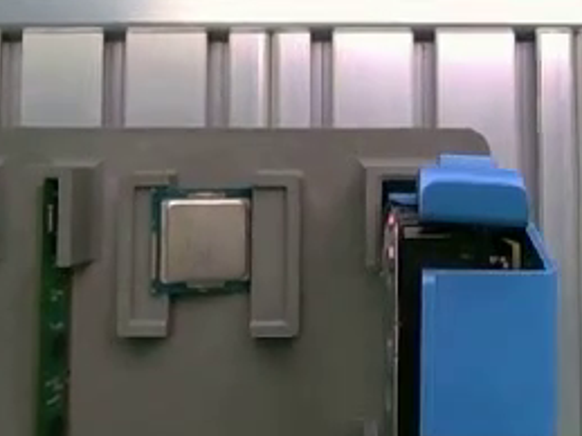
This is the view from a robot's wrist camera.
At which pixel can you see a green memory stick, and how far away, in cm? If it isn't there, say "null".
x=48, y=344, 32.5 centimetres
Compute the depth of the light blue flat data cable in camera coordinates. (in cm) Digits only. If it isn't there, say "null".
null
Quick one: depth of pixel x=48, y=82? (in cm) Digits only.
34.7
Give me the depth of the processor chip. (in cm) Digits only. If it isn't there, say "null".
32.9
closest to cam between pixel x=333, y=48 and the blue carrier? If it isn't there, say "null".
blue carrier
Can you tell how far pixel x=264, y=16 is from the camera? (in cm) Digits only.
34.0
